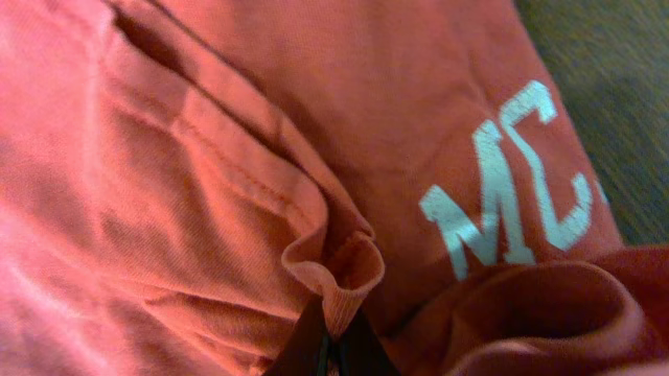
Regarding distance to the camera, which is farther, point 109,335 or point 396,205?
point 109,335

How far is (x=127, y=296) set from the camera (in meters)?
0.123

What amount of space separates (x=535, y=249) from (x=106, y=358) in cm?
15.2

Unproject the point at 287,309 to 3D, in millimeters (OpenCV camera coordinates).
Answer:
(-13, 37, 103)

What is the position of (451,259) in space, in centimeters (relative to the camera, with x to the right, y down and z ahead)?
(3.4, 2.1, 9.6)

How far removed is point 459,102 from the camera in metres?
0.093

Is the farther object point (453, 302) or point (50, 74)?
point (50, 74)

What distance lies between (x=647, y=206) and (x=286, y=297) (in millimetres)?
108

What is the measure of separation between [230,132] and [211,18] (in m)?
0.036

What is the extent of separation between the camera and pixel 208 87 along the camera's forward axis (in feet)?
0.356

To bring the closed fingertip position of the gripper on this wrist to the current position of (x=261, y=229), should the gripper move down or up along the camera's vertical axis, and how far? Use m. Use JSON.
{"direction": "up", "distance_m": 0.022}

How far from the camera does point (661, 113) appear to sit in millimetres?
93

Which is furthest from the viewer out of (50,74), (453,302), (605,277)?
(50,74)

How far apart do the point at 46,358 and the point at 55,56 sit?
11.5 cm

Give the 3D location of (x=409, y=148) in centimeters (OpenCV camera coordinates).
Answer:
(2.2, -1.1, 9.7)

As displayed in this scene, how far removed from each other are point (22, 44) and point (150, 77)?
0.169 ft

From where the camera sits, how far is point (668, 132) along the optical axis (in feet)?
0.306

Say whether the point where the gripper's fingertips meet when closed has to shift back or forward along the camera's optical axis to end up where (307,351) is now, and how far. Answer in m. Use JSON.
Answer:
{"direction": "back", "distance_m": 0.033}

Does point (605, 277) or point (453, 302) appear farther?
point (453, 302)

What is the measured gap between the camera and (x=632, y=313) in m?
0.072

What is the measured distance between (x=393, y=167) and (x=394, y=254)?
0.025 metres

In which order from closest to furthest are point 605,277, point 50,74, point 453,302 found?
point 605,277, point 453,302, point 50,74

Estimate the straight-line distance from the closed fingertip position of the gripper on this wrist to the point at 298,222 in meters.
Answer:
0.027

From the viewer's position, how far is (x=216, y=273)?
0.107 m

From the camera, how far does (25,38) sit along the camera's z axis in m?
0.117

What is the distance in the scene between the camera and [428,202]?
3.79 inches

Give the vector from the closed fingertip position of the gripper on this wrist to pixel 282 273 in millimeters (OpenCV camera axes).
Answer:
(-15, -9, 9)
